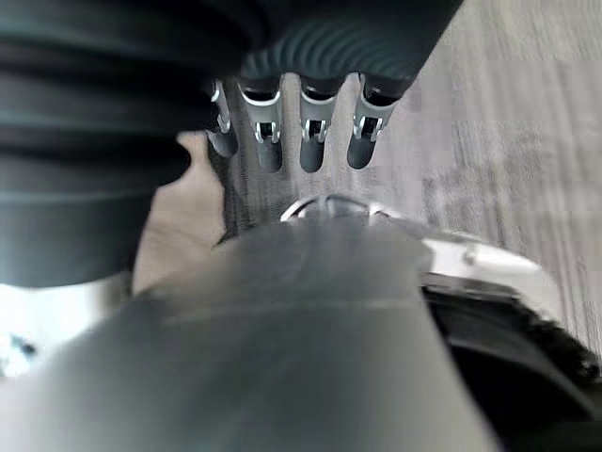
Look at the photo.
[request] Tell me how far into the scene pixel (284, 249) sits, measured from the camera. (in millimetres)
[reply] 148 millimetres.
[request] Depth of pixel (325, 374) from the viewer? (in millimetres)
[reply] 79 millimetres.
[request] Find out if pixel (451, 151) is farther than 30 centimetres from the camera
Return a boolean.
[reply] True
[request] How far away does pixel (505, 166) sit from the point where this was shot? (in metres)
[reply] 0.532 metres.
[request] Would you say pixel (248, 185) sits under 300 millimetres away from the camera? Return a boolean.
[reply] False
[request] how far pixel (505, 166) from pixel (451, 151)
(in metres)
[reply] 0.099 metres.
